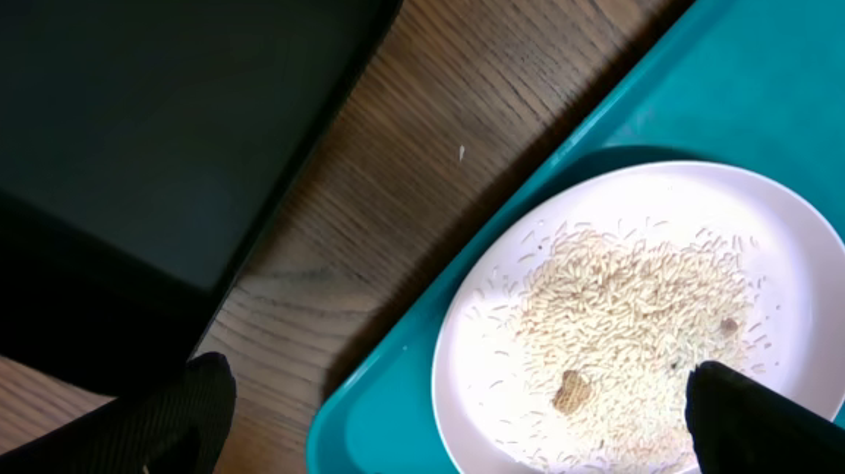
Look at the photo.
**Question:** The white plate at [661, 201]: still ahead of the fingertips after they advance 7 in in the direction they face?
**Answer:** no

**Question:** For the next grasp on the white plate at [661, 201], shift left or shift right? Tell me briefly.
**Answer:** Going by the photo, right.

